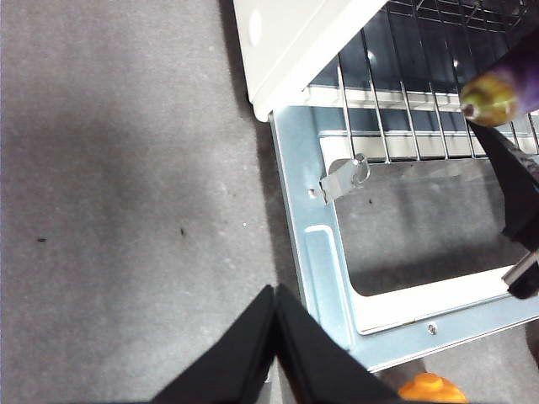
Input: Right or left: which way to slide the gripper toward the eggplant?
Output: right
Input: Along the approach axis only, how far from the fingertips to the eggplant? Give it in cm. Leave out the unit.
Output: 12.3
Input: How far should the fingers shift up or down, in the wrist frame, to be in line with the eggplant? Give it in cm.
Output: 5.3 up
